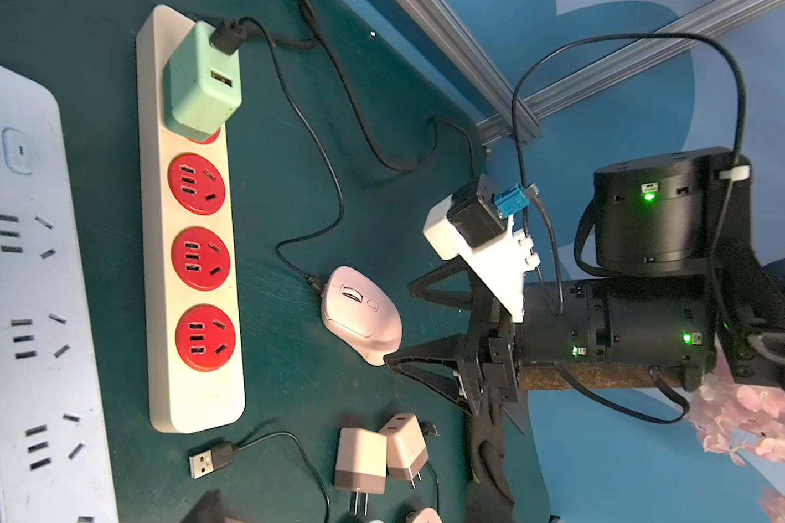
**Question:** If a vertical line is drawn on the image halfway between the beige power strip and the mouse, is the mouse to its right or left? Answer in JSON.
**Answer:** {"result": "right"}

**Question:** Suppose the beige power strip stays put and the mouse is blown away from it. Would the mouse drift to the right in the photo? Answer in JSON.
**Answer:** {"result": "yes"}

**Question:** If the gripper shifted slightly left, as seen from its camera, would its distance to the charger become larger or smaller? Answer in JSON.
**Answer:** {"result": "smaller"}

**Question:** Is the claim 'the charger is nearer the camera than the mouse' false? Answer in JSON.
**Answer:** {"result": "no"}

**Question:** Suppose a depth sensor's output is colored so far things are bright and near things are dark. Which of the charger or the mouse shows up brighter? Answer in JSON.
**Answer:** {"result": "the mouse"}

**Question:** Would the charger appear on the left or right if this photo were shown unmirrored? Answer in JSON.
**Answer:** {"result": "left"}

